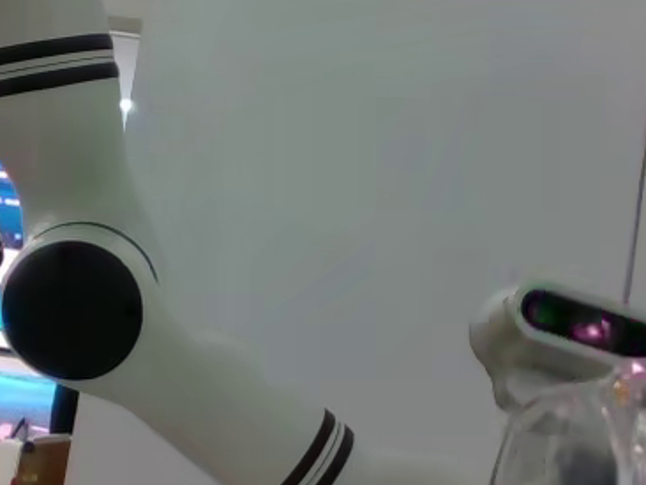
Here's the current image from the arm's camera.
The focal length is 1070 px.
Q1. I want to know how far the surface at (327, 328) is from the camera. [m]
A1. about 0.778m

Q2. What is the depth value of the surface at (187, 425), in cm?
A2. about 47.4cm

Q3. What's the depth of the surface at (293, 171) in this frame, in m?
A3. about 0.784m

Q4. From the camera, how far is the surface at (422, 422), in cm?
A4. about 76.6cm

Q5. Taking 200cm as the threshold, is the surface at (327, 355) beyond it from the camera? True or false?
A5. false

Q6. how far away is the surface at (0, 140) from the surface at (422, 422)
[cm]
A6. about 41.2cm

